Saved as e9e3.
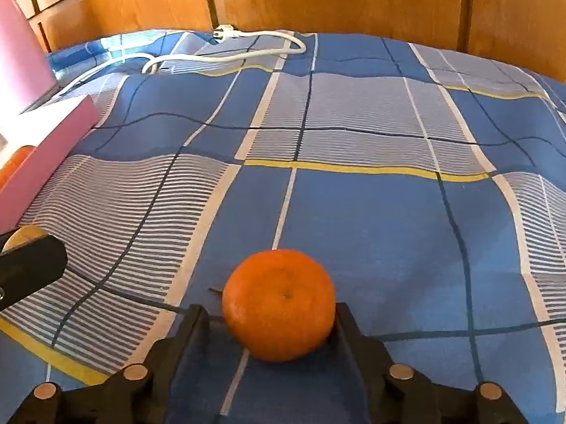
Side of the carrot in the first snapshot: left.
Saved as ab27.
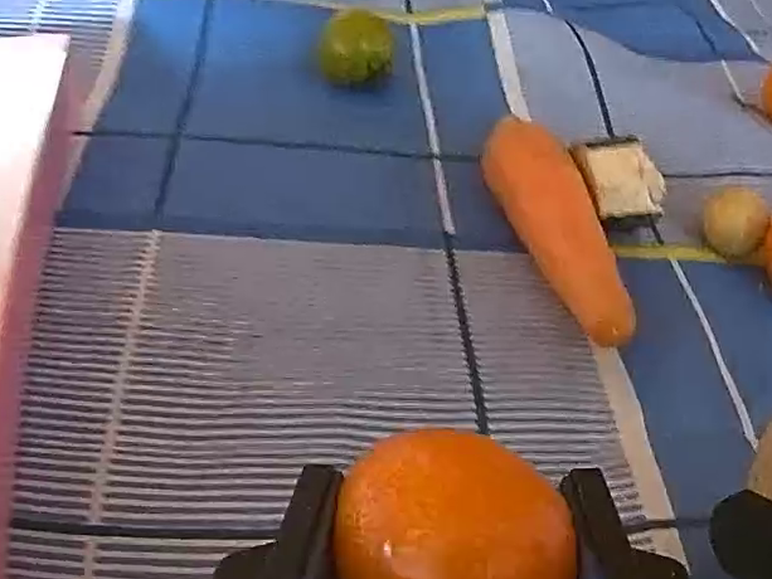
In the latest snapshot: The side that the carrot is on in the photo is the right.
